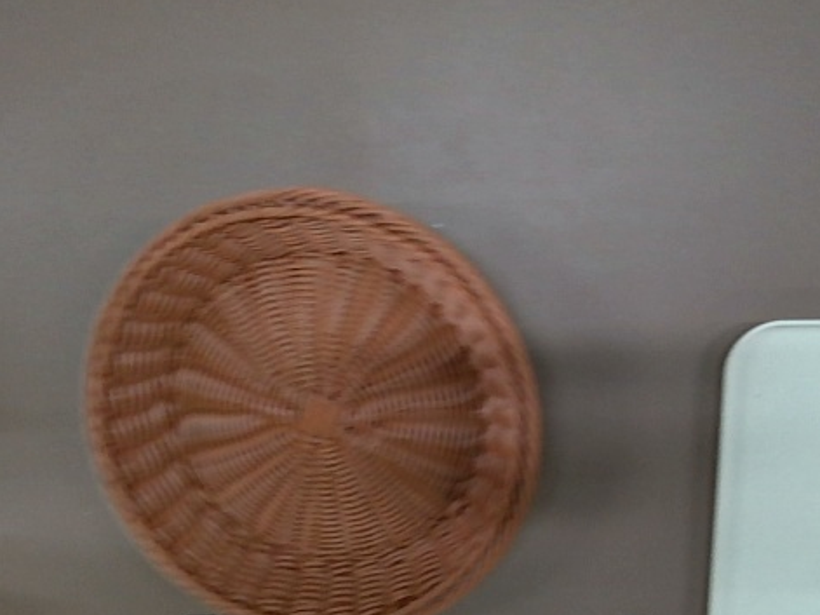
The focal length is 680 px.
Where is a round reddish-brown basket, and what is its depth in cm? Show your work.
Position in the image: (314, 405)
Opposite edges: (87, 412), (538, 412)
Span in the image = 538 − 87 = 451 px
Physical span ≈ 28.9 cm
Depth = focal length × physical span ÷ span in the image = 680 × 28.9 ÷ 451 = 43.6 cm
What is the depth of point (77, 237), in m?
0.463
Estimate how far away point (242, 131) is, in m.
0.436
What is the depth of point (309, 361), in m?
0.456
